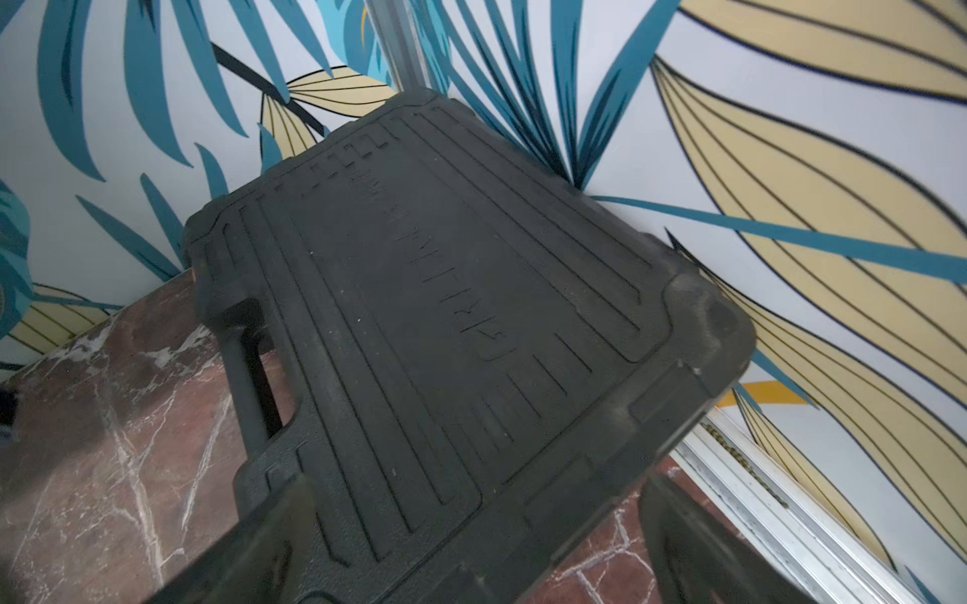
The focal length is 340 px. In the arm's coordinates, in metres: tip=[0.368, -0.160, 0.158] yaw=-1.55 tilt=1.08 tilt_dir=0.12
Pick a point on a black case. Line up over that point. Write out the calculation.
Black case: pixel (508, 349)
Where the gripper would land: (503, 512)
Gap right in the image ≈ 0.006 m
Gap up in the image ≈ 0.074 m
Image right, in the arm's axes = (cos(yaw), sin(yaw)) = (cos(-1.55), sin(-1.55)) = (0.021, -1.000)
Image up, in the arm's axes = (-sin(yaw), cos(yaw)) = (1.000, 0.021)
Move = gap right × image right + gap up × image up = 0.006 × (0.021, -1.000) + 0.074 × (1.000, 0.021) = (0.074, -0.004) m
New position = tip + move = (0.368, -0.160) + (0.074, -0.004) = (0.442, -0.164) m
Length of the move = √(0.074² + (-0.004)²) = 0.074 m
Lined up already (within 0.02 m)? 0.074 ≥ 0.02, so no
